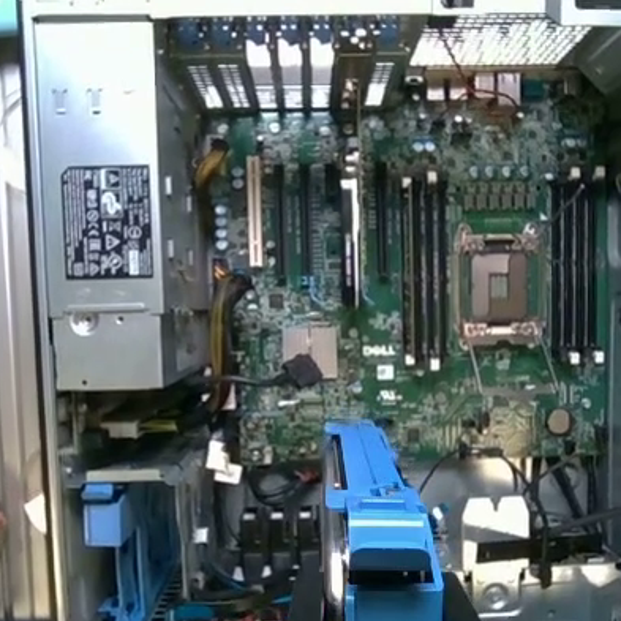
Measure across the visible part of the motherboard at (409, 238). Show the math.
Physical size ≈ 29.0 cm
Endpoints: (405, 105), (417, 459)
Apparent size = √((417 - 405)² + (459 - 105)²) = 354 px
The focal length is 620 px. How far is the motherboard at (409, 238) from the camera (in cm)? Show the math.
Depth = focal length × physical size / apparent size = 620 × 29.0 / 354 = 50.8 cm
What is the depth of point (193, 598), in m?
0.40
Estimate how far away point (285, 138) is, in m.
0.50
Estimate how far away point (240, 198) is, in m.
0.50
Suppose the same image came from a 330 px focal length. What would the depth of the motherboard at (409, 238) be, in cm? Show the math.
Depth = focal length × physical size / apparent size = 330 × 29.0 / 354 = 27.0 cm
